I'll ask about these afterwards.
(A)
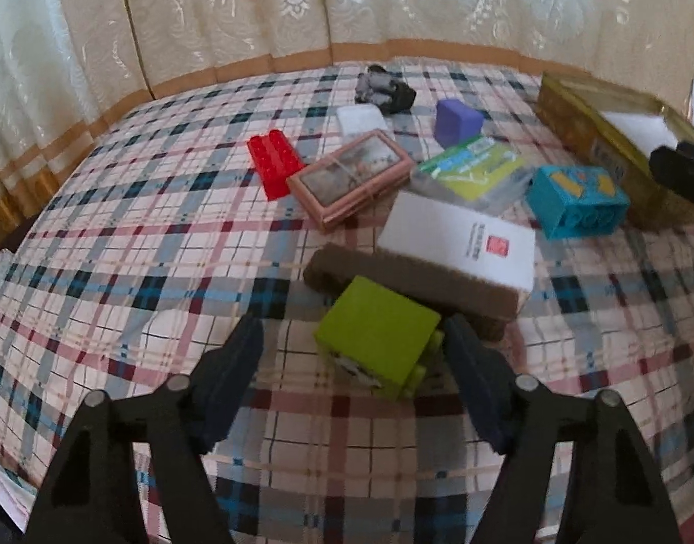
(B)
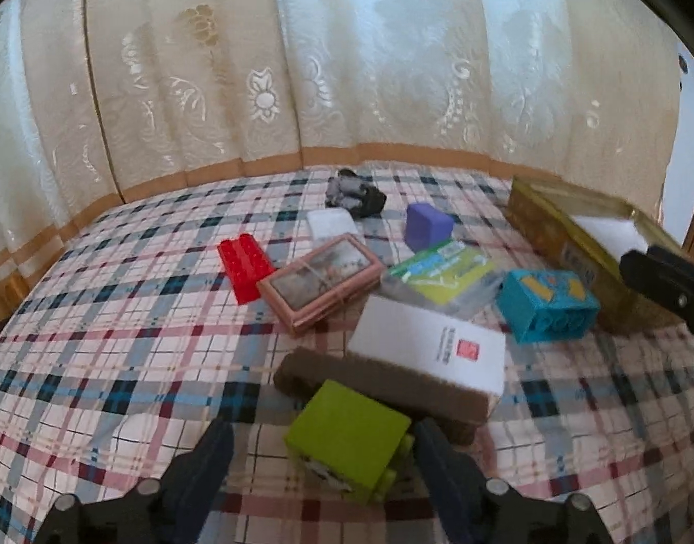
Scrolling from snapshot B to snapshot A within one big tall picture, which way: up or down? Down
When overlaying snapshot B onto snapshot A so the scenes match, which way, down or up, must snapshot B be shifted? Up
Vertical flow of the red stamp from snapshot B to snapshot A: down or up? Up
